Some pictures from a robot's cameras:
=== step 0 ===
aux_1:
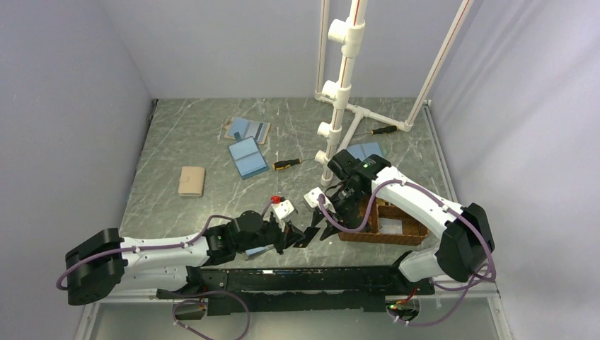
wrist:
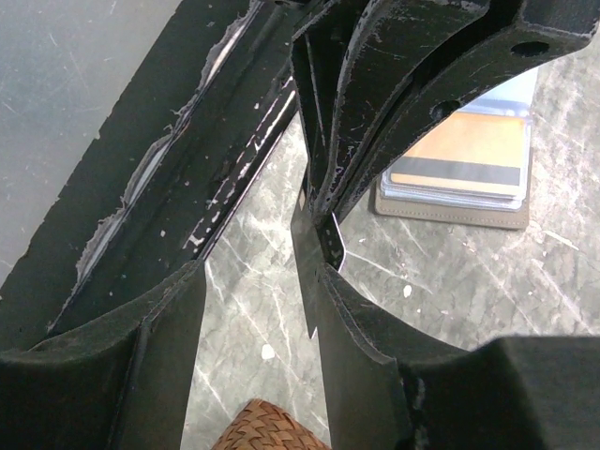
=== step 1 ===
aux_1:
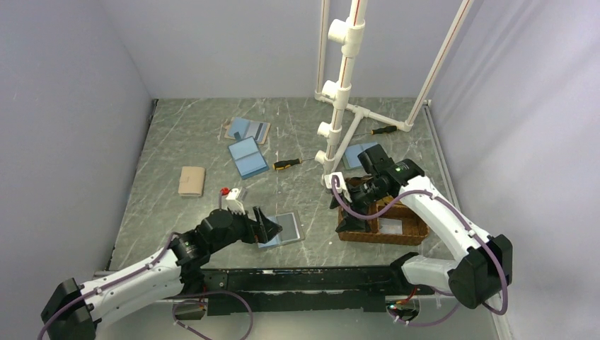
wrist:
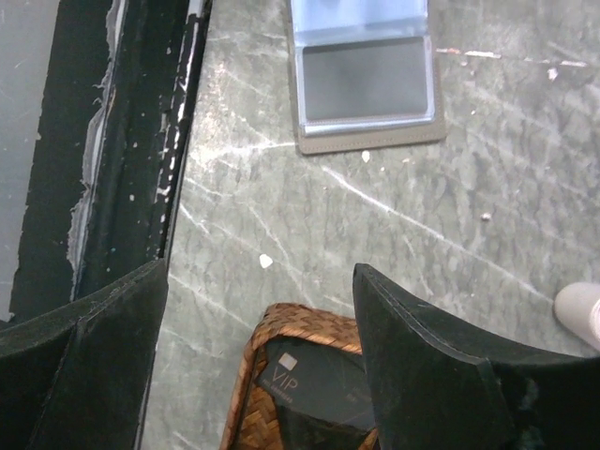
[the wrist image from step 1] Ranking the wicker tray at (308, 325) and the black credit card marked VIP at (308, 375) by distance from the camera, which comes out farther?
black credit card marked VIP
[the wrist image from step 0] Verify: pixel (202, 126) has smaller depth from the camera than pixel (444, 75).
no
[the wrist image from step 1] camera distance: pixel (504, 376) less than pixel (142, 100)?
yes
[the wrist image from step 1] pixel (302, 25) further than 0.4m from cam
no
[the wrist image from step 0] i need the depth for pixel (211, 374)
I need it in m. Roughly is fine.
0.28
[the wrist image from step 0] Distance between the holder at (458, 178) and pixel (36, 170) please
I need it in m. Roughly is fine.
0.31
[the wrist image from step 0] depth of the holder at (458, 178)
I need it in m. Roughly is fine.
0.28
